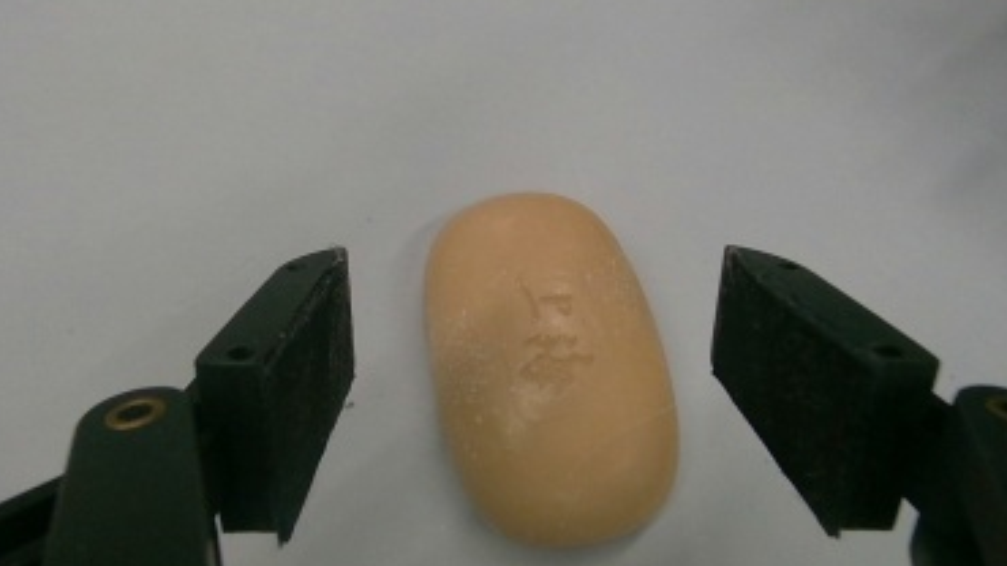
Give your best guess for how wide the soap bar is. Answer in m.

0.056 m

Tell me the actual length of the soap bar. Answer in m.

0.089 m

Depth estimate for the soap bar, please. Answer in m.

0.137 m

